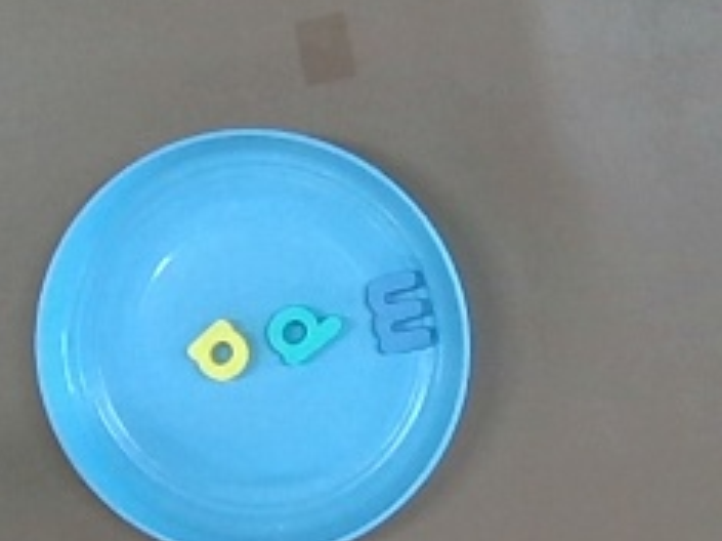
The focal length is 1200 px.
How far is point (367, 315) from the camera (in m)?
0.56
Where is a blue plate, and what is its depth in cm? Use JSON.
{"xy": [262, 447], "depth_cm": 56.4}
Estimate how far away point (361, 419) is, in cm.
55.9
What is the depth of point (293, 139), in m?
0.53
